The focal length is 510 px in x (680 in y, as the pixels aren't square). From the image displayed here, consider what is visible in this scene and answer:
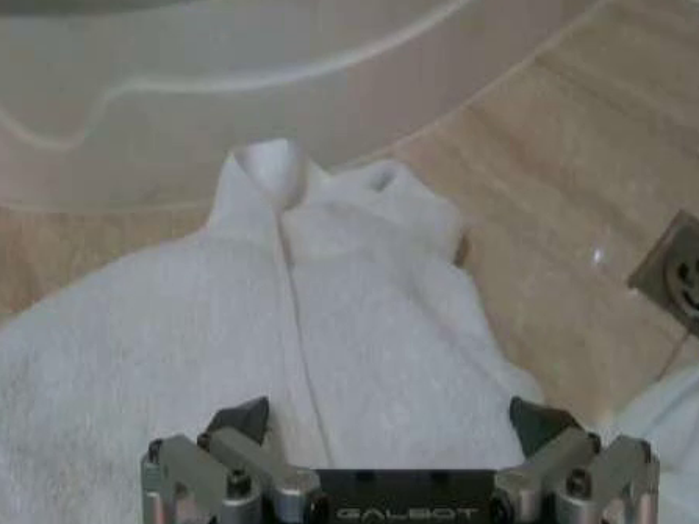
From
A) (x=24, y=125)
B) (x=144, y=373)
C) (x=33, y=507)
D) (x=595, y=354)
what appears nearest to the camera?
(x=33, y=507)

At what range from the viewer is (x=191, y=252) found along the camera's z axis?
0.292 meters

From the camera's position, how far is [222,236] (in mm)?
305

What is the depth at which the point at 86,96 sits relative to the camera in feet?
1.460

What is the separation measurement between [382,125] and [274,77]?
121mm

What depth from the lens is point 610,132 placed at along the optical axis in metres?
0.529

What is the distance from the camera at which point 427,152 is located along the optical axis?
0.526m

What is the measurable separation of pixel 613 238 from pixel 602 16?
12.43 inches

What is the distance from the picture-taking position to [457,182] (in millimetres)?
499

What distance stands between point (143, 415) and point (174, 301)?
5.0cm

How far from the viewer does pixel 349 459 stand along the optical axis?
0.221 meters

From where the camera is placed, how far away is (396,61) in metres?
0.500

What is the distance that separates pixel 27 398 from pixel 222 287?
95mm

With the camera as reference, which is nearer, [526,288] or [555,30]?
[526,288]

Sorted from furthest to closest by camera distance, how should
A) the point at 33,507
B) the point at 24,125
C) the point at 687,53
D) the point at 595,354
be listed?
the point at 687,53 > the point at 24,125 > the point at 595,354 > the point at 33,507

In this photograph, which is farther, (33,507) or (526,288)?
(526,288)

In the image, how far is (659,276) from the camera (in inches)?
16.65

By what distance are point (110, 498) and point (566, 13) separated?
663mm

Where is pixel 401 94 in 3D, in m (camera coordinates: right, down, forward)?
(0.054, -0.129, 0.519)

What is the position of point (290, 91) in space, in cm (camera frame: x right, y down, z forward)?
(-5.3, -11.7, 46.6)

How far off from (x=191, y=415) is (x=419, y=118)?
382mm

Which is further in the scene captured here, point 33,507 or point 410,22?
point 410,22

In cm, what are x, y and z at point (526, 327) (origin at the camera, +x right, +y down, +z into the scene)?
(14.2, 3.9, 40.4)
